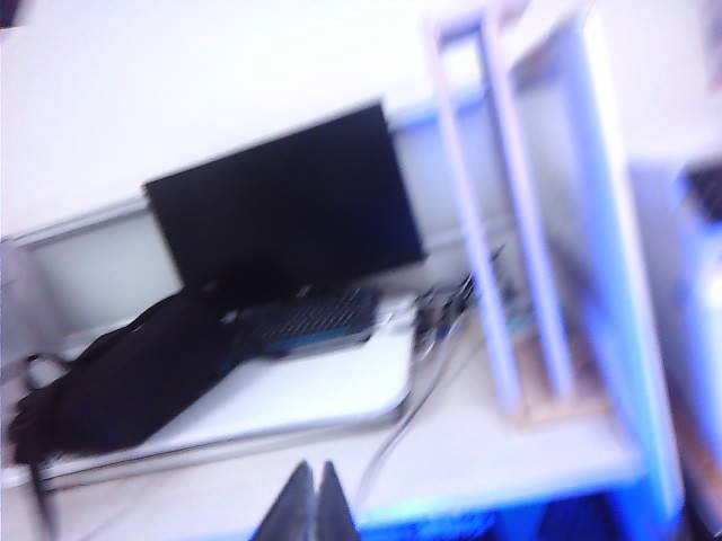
Not the pixel distance, the real one: how far is the white desk at (474, 452) from point (272, 486)?
=> Straight line: 28.2 centimeters.
Does the white desk at (474, 452) lie beyond 100 centimeters of the camera? Write 1 for yes and 0 for no.
=> 0
Checking: how far is the backpack at (125, 384) from the keyboard at (306, 321)?
=> I'd say 35.7 centimeters.
Identify whichever of the keyboard at (306, 321) and the backpack at (125, 384) lies farther from the camera.
=> The keyboard lies farther out.
At what distance from the camera does point (218, 459) appear?
=> It's roughly 81.2 centimeters from the lens.
is point (304, 318) further away than 200 centimeters from cam
Write 1 for yes and 0 for no.
=> 0
Can you tell me which is farther away, point (272, 486) or point (398, 174)?
=> It would be point (398, 174).
I'd like to know the distance between point (304, 318) and point (429, 262).
=> Approximately 31.1 centimeters.
